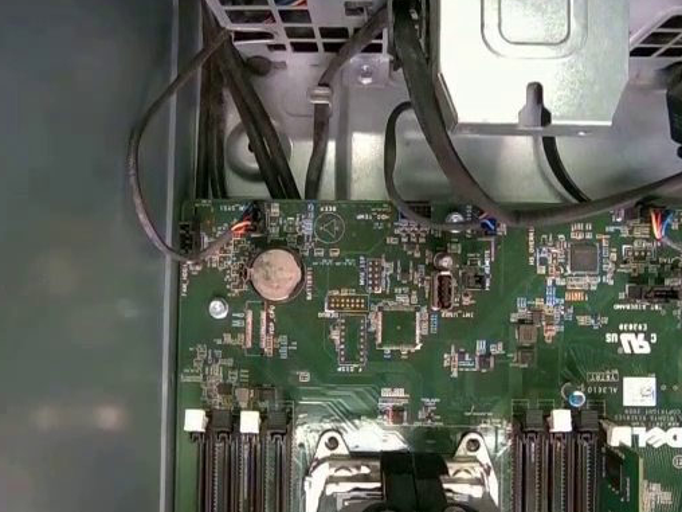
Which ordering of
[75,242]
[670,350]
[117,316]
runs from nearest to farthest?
[75,242] → [117,316] → [670,350]

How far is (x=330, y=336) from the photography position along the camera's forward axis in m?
0.213

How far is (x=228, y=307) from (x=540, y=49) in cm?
14.7

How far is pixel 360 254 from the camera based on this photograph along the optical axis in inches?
8.40

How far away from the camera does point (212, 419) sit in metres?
0.197

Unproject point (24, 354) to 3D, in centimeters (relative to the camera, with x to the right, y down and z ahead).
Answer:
(-7.4, 2.3, 12.9)

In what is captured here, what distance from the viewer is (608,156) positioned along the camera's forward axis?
0.221 metres

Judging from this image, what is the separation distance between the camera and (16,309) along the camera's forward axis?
12.5cm

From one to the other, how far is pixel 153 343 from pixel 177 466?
0.053m

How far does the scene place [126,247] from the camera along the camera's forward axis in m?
0.180

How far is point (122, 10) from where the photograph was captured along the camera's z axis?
0.172m

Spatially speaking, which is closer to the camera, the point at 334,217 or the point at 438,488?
the point at 438,488

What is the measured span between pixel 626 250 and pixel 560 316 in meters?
0.038

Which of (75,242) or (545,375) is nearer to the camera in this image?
(75,242)

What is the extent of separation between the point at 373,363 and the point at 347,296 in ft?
0.094

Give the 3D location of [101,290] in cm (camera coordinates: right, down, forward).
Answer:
(-7.2, 1.0, 16.3)

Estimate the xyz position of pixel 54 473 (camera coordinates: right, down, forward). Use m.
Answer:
(-0.074, 0.056, 0.141)

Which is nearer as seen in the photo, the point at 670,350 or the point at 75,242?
the point at 75,242

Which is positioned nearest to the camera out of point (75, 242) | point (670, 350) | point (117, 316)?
point (75, 242)

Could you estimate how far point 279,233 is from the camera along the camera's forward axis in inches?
8.51

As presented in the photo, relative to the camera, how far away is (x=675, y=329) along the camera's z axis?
204mm

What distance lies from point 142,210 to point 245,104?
71 mm

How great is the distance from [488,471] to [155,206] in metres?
0.161
